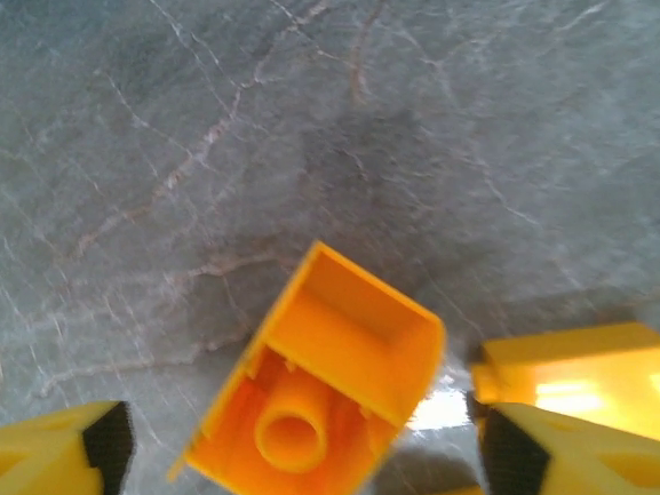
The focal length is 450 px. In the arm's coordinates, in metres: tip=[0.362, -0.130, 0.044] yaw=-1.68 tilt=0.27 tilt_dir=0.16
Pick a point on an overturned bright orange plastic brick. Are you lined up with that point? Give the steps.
Overturned bright orange plastic brick: at (324, 399)
Where the gripper would land: (306, 423)
Offset right in the picture: about 0.003 m
Offset up in the picture: about 0.005 m
Picture right, in the arm's axes = (cos(yaw), sin(yaw)) = (cos(-1.68), sin(-1.68)) = (-0.109, -0.994)
Picture up, in the arm's axes = (-sin(yaw), cos(yaw)) = (0.994, -0.109)
Move = offset right * picture right + offset up * picture up = 0.003 * (-0.109, -0.994) + 0.005 * (0.994, -0.109) = (0.005, -0.004) m
Target = tip + move = (0.362, -0.130) + (0.005, -0.004) = (0.367, -0.134) m
Length of the move = sqrt(0.005^2 + (-0.004)^2) = 0.006 m
Lined up (within 0.02 m)? 0.006 < 0.02, so yes
